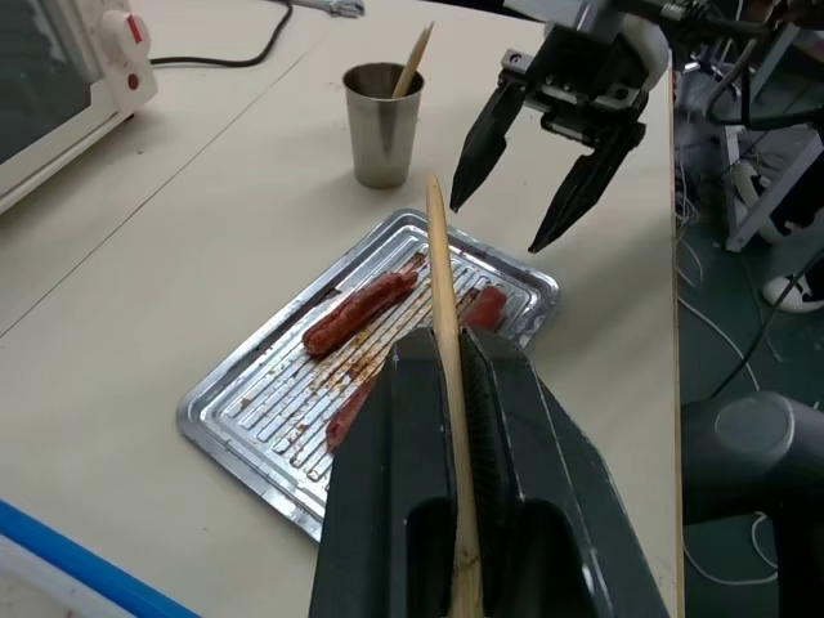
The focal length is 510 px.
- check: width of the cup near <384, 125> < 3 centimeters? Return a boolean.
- False
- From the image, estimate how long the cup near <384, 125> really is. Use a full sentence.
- Measured along its longest side, the cup near <384, 125> is about 10.1 centimeters.
